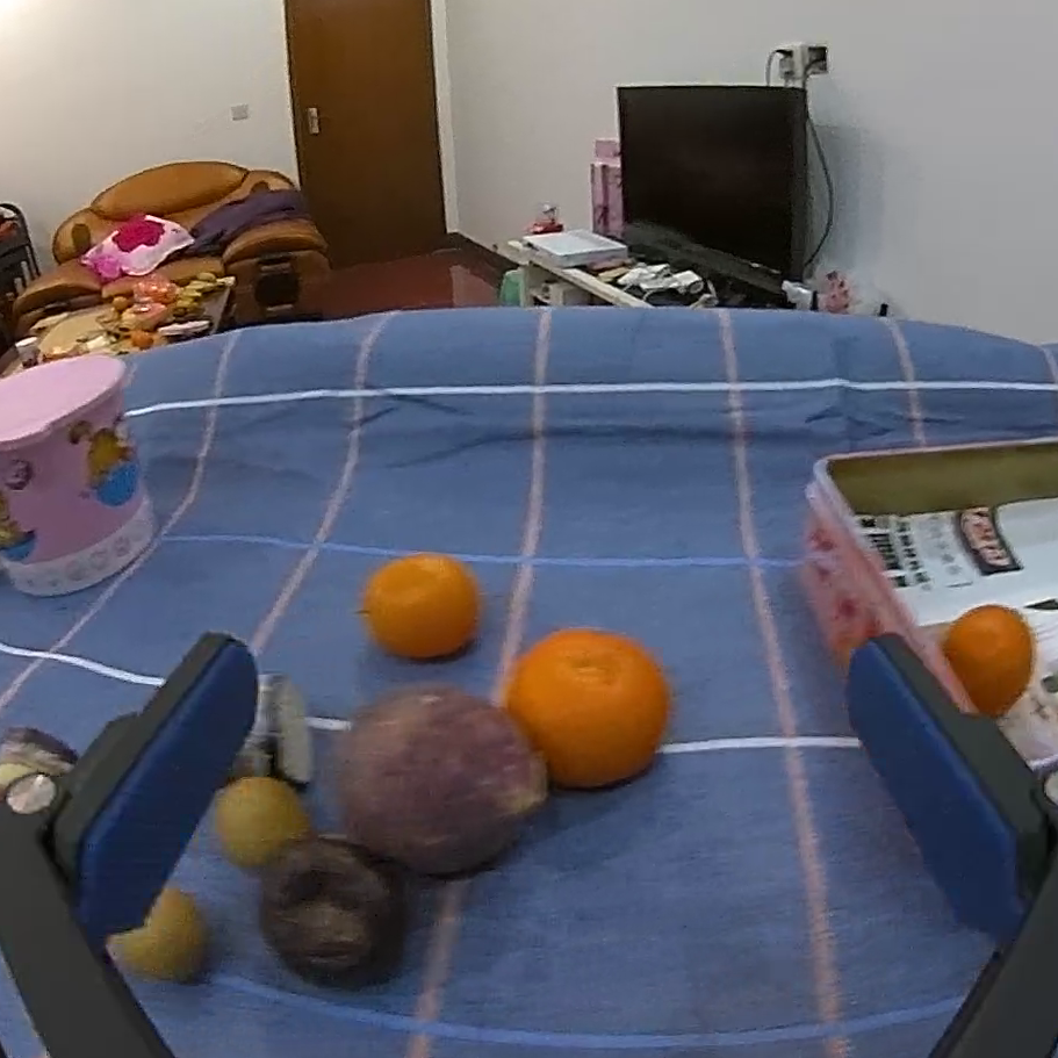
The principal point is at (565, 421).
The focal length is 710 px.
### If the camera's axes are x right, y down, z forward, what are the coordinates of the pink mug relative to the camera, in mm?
-209, 16, 241

